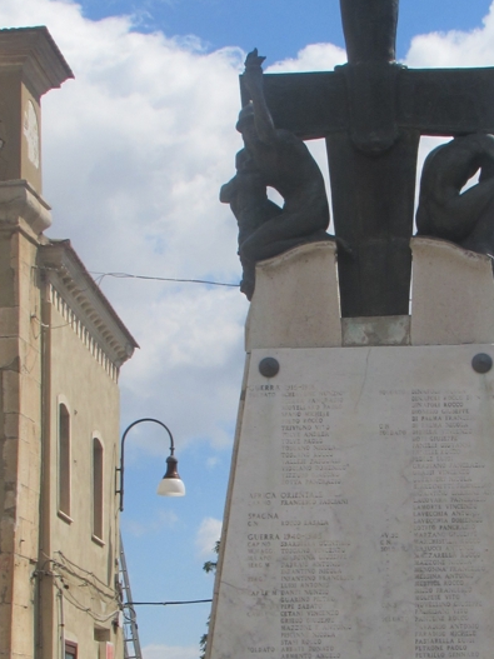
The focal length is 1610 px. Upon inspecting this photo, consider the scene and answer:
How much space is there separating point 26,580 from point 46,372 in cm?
293

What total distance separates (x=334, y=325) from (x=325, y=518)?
1.09m

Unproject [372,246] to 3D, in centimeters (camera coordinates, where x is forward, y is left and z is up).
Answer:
(912, -71, 46)

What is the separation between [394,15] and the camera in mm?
9585

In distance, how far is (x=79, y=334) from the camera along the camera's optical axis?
82.6ft

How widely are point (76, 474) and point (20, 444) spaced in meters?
4.19

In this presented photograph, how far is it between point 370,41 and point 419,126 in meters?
0.61

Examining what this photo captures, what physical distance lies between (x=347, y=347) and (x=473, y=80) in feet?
5.99

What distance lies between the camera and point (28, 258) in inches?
844

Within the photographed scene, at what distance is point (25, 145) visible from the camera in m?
21.7

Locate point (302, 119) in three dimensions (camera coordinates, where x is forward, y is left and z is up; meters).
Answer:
(9.39, -0.32, 1.21)

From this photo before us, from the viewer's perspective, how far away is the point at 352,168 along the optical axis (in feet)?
30.5

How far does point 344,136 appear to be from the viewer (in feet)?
30.7

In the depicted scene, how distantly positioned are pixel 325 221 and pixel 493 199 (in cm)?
94

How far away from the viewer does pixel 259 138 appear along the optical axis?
9246 mm

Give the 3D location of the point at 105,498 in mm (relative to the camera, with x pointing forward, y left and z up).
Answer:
(27234, 2366, -2838)

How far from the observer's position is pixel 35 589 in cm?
2111

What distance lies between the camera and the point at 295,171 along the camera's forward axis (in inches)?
361
